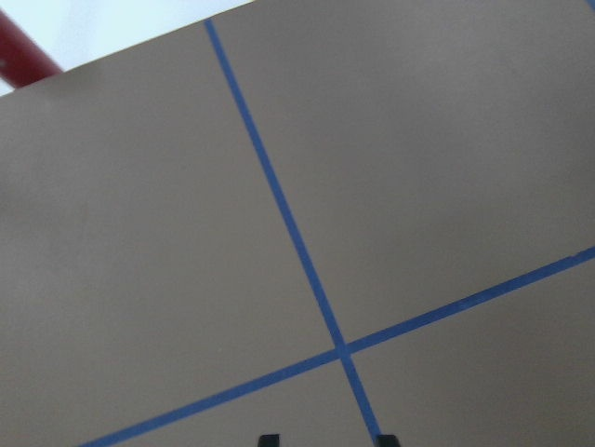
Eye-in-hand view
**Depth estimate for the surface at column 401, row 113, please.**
~17.6 in

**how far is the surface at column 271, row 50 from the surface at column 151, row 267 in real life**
~10.4 in

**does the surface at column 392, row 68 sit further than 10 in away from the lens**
Yes

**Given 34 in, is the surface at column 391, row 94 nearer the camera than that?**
Yes

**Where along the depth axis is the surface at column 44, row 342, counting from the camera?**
~16.3 in

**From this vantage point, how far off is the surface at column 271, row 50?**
~18.7 in

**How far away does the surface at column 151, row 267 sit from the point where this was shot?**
~16.7 in

